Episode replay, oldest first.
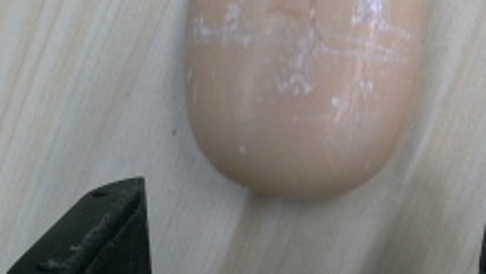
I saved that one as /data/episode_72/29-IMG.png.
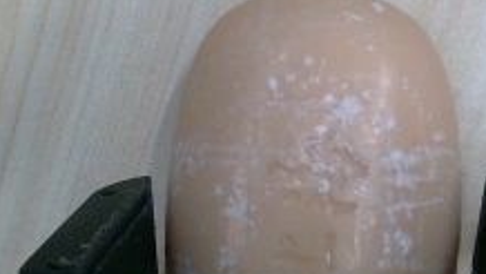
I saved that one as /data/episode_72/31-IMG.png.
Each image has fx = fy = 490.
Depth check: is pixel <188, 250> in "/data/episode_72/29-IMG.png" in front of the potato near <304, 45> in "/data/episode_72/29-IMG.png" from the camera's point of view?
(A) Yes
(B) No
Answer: B
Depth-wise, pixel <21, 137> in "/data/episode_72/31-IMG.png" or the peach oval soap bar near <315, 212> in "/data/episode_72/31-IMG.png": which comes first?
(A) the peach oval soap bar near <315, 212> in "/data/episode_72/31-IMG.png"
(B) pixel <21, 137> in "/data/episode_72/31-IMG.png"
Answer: A
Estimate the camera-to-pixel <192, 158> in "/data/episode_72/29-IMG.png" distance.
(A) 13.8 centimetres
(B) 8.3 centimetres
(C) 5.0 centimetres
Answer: A
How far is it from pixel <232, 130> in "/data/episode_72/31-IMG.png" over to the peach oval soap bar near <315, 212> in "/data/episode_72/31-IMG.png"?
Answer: 1.8 centimetres
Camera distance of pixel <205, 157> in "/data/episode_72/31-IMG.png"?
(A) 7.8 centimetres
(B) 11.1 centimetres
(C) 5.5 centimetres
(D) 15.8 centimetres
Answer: A
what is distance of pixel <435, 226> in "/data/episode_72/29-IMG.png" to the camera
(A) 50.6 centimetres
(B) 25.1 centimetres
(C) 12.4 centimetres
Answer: C
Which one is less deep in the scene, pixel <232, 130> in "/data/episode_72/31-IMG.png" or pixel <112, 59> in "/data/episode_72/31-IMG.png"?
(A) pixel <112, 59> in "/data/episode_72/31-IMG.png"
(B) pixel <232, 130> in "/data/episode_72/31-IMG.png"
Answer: B
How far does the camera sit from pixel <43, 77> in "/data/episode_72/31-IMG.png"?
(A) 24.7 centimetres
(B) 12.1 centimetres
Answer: B
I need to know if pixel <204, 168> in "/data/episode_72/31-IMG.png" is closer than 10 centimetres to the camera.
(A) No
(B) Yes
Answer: B
